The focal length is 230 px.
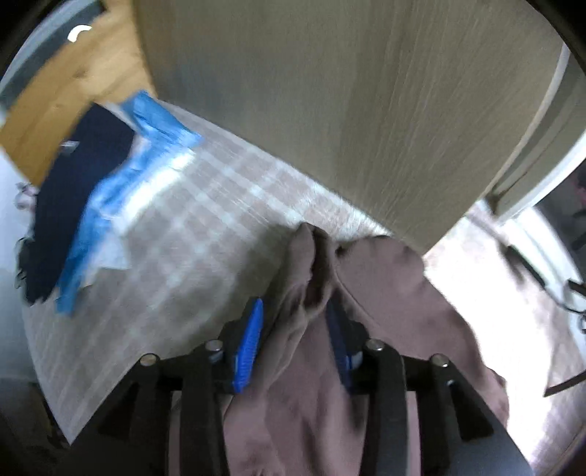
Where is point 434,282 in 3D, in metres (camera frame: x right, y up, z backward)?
(0.134, -0.037, -0.181)

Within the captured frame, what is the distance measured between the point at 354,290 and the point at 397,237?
75 millimetres

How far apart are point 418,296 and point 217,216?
202 mm

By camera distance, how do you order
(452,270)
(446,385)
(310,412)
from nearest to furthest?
1. (446,385)
2. (310,412)
3. (452,270)

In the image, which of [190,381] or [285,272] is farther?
[285,272]

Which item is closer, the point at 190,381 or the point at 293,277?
the point at 190,381

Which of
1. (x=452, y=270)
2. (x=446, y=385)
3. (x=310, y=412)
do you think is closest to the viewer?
(x=446, y=385)

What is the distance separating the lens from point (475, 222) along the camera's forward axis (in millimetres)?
199

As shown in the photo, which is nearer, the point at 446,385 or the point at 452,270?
the point at 446,385

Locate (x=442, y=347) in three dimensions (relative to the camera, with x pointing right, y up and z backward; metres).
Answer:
(0.127, -0.088, -0.145)

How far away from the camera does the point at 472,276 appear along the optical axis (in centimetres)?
18.0

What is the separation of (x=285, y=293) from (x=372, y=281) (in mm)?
69

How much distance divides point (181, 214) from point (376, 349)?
0.22m

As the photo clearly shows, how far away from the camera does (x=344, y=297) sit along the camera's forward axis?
0.534 feet

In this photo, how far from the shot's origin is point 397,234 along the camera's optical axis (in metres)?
0.20

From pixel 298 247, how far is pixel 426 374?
12.9cm

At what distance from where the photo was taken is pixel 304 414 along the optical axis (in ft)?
0.43

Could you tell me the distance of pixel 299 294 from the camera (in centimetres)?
16.1

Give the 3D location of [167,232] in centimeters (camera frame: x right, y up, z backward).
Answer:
(-13.4, 1.2, -21.5)

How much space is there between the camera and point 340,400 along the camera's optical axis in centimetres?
13.7

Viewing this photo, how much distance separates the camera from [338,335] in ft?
0.29

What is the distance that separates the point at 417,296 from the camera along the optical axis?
16.6cm

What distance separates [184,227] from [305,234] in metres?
0.13
